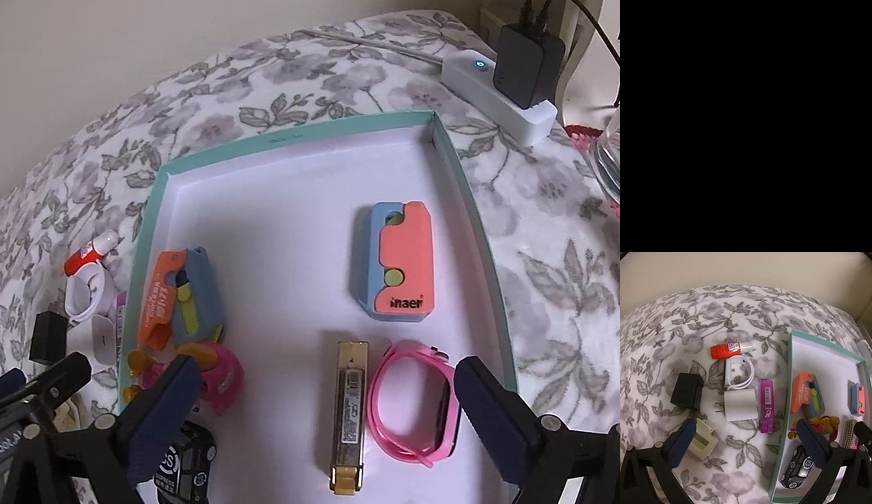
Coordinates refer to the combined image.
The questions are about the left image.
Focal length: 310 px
distance from camera to the power strip at 498,96: 19.6 cm
the surface at 473,297 camera depth: 15.9 cm
Euclidean distance the power strip at 498,96 to the gold lighter at 350,414: 25.9 cm
camera depth of the gold lighter at 350,414: 13.1 cm
which farther the surface at 397,312 vs the surface at 138,48: the surface at 138,48
viewer distance to the surface at 454,254: 17.5 cm
